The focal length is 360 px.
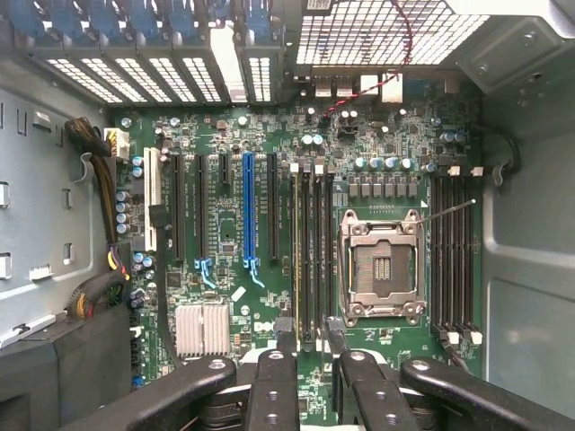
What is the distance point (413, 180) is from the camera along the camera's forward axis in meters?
0.315

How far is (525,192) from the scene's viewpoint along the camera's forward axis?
0.272 metres

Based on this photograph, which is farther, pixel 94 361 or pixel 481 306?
pixel 481 306

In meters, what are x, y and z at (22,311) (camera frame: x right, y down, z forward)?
(-0.152, 0.053, 0.202)

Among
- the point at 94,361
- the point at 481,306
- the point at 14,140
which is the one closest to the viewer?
the point at 14,140

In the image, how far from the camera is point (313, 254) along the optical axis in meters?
0.311

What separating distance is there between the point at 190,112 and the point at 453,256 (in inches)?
10.50

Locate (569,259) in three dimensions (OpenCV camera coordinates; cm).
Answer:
(18.6, 2.6, 23.0)

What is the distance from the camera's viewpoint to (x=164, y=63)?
0.220 metres

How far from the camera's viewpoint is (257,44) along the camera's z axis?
20.2cm

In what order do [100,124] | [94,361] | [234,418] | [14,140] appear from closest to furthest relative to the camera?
[234,418] → [14,140] → [94,361] → [100,124]

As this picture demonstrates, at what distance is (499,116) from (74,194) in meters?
0.344

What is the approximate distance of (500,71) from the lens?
239mm

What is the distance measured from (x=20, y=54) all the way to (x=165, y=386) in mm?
219

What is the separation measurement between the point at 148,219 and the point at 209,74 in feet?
0.425

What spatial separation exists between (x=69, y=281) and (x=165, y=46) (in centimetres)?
17.4

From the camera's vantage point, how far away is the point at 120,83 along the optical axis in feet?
0.829

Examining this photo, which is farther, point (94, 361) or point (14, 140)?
point (94, 361)

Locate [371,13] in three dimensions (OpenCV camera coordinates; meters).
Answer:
(0.049, -0.120, 0.203)

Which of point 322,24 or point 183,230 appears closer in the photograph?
point 322,24

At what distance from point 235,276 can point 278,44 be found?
0.191 metres

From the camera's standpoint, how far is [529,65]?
21.9 centimetres

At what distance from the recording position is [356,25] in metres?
0.217
